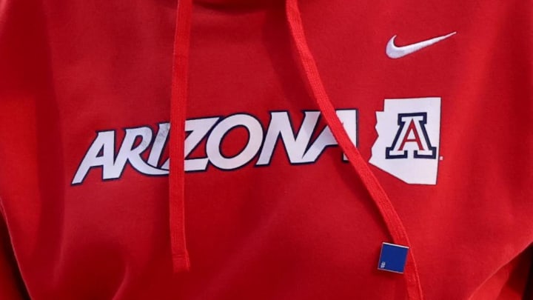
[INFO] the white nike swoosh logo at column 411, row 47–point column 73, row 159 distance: 283mm
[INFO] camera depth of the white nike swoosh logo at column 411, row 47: 844mm
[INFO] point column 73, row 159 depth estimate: 893mm
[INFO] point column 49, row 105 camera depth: 917mm
